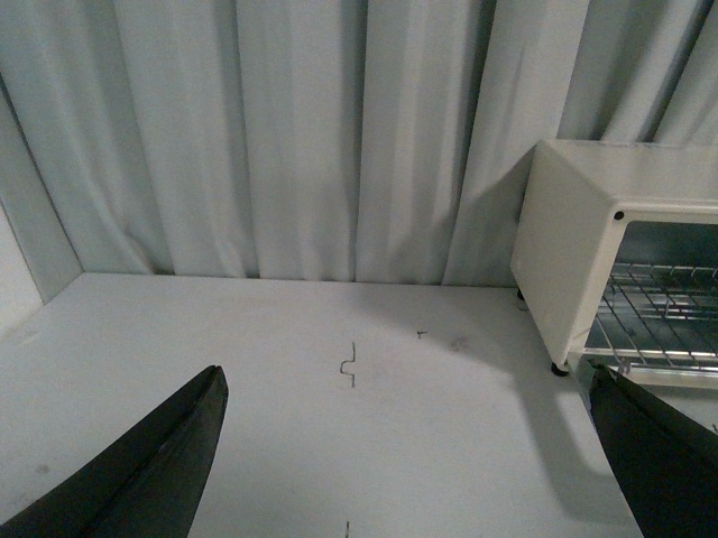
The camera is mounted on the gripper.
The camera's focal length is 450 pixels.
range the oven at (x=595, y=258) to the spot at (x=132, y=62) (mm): 475
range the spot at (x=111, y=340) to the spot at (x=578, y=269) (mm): 489
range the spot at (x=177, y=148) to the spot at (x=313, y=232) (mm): 182
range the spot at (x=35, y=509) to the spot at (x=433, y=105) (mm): 479
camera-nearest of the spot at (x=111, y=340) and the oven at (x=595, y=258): oven at (x=595, y=258)
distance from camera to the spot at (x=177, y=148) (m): 0.500
